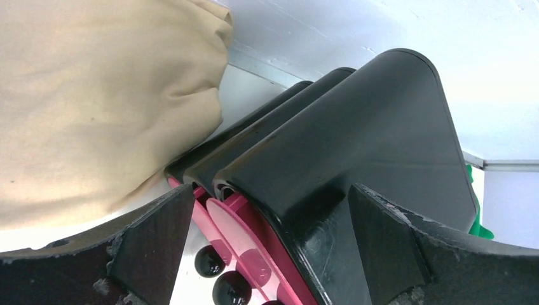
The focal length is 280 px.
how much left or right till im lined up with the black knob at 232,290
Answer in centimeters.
left by 2.9 centimeters
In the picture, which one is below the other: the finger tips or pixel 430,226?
pixel 430,226
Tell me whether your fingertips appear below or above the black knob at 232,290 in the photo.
above
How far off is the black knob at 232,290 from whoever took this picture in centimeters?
20.4 centimeters
